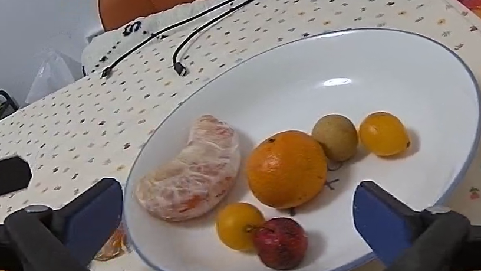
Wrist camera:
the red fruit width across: 0.025 m
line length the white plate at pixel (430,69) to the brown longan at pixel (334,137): 0.070 m
